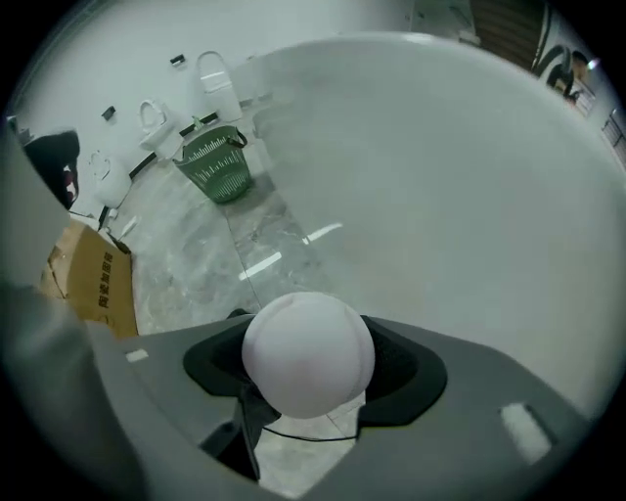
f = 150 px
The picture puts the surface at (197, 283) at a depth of 0.56 m.
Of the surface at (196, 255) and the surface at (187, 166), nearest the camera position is the surface at (187, 166).
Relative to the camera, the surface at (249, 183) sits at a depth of 0.76 m.
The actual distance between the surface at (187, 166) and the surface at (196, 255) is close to 0.41 m.
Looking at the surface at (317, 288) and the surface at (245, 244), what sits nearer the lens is the surface at (317, 288).
